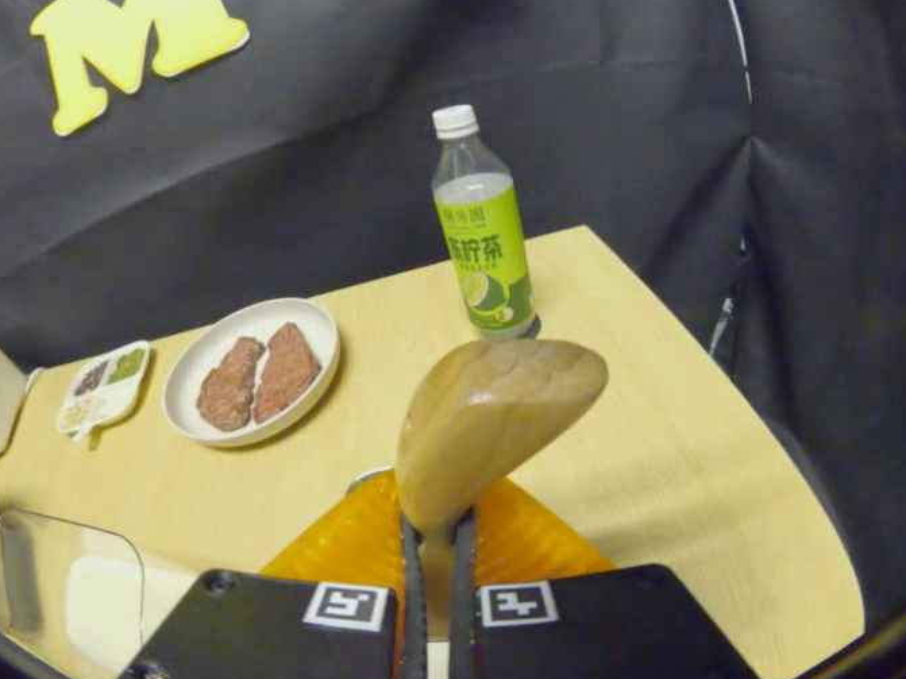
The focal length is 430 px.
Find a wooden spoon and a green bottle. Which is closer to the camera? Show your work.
Wooden spoon: at (508, 390), depth ≈ 7.8 cm
Green bottle: at (471, 177), depth ≈ 29.4 cm
Comparison: 7.8 < 29.4
Closer to the camera: wooden spoon
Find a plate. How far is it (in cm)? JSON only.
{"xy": [255, 319], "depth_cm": 47.0}
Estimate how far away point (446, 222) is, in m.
0.316
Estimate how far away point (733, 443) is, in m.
0.217
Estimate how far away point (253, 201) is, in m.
0.580
